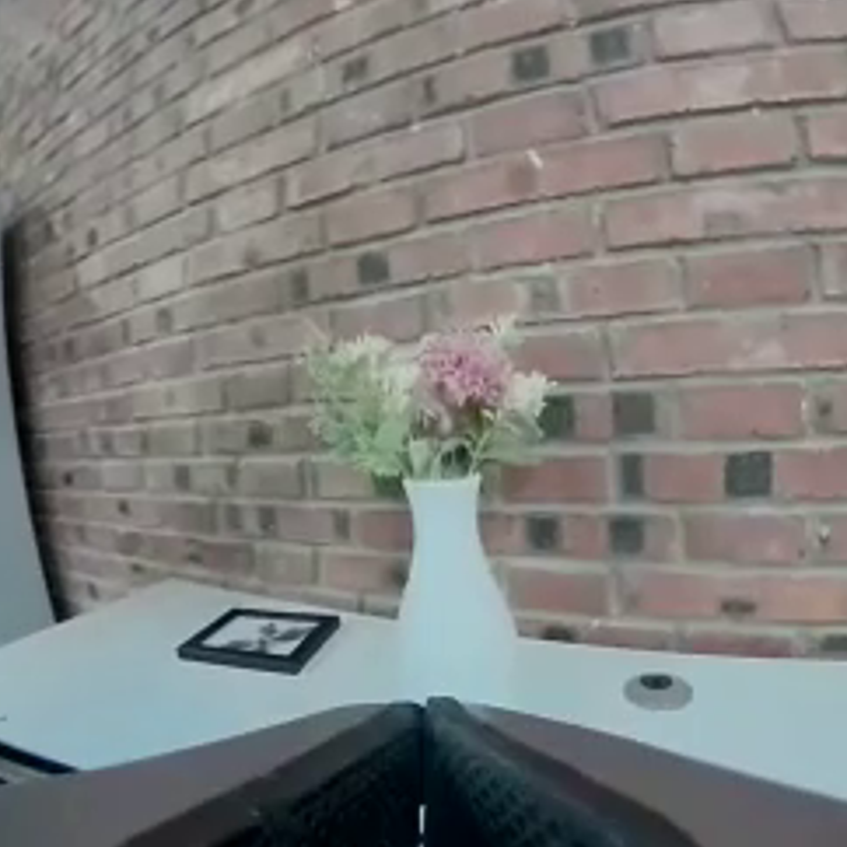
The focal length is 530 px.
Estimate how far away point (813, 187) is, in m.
0.38
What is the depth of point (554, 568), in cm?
53.8
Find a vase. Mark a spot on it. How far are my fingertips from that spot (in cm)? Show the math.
Where the fingertips would meet: at (391, 688), depth ~ 10.7 cm
Vase: at (456, 624), depth ~ 38.8 cm
Forward = object depth - fingertip depth = 38.8 - 10.7 = 28.1 cm
Right of the fingertips ~ 3.2 cm
Down from the fingertips ~ 8.7 cm
Total distance = sqrt(forward**2 + right**2 + down**2) = sqrt(28.1**2 + 3.2**2 + 8.7**2) = 29.6 cm
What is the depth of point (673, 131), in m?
0.42
